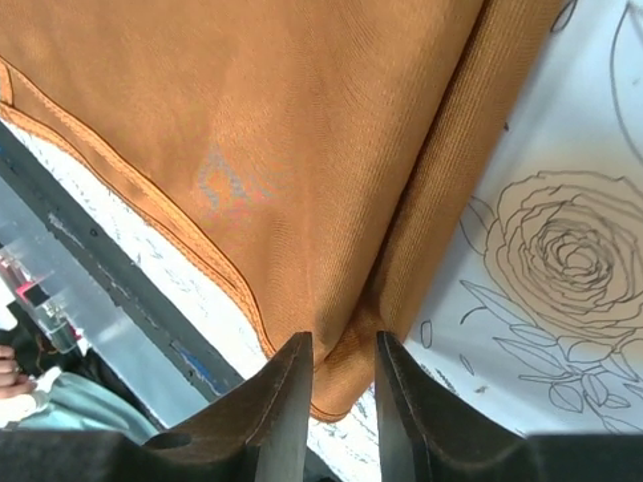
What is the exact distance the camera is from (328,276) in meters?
0.14

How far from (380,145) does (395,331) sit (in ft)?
0.20

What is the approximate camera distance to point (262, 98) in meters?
0.13

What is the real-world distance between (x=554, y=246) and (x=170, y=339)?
32.3 centimetres

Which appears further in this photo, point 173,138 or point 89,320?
point 89,320

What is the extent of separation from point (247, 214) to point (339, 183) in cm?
5.9

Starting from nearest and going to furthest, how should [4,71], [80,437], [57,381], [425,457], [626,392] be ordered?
[80,437] → [425,457] → [626,392] → [4,71] → [57,381]

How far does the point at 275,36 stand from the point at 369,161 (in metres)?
0.03

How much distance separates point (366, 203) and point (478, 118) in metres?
0.03

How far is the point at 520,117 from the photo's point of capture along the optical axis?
0.287 ft

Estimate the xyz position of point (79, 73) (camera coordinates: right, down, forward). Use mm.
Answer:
(-89, -61, 200)

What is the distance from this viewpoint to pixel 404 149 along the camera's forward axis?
3.96 inches

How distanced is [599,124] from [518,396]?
0.259ft

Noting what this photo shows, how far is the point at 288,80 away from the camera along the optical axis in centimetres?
11.7

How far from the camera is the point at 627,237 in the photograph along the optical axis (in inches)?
3.36

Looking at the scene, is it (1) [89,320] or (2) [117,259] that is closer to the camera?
(2) [117,259]

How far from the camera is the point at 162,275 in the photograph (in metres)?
0.29

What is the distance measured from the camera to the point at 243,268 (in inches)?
7.43

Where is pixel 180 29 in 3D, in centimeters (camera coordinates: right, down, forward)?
(-3.6, -5.4, 14.0)

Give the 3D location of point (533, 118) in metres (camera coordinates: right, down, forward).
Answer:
(0.035, -0.020, 0.086)

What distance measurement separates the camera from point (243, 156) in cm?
15.1

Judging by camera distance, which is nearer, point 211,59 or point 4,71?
point 211,59

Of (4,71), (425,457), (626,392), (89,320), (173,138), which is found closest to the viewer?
(425,457)
